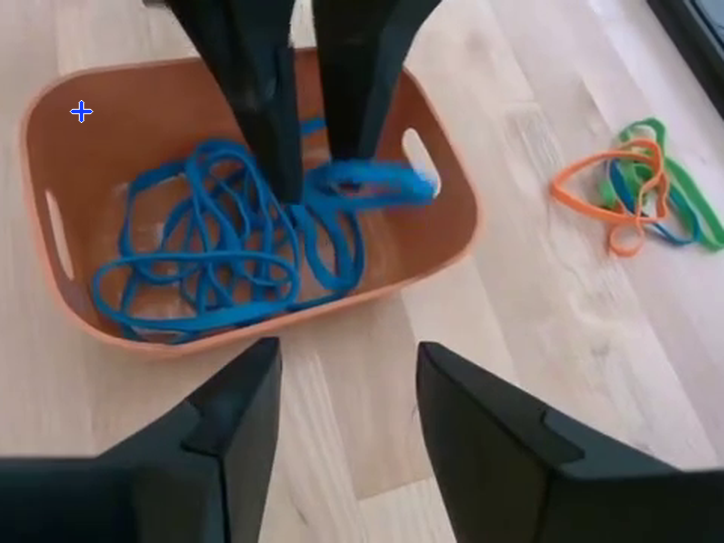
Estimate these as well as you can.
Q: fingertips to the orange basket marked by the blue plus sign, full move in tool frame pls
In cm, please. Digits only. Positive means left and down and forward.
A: 9.3, -4.9, 8.9
